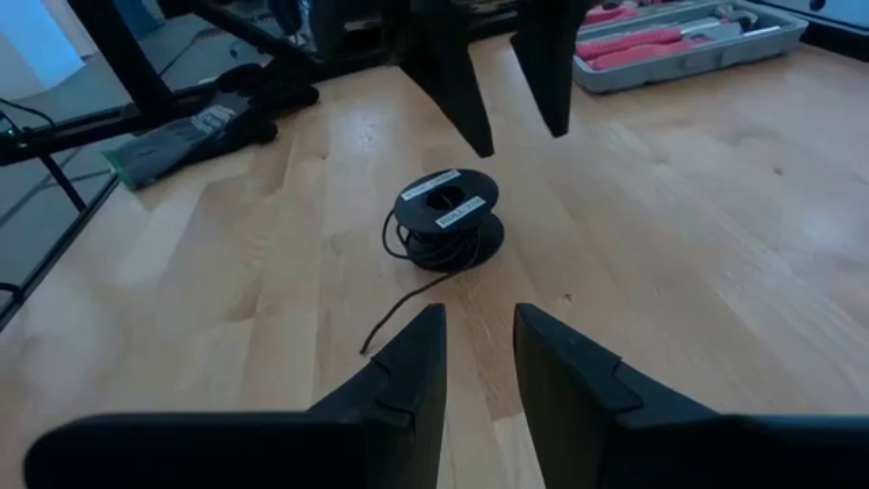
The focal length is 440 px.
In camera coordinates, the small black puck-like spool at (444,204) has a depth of twenty-eight centimetres.
